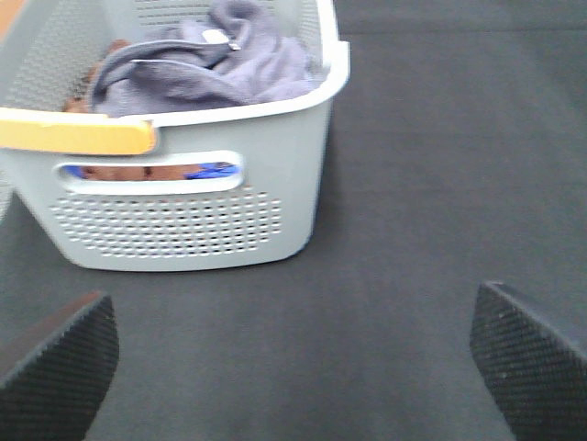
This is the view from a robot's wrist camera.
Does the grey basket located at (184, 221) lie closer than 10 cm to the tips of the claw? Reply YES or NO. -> NO
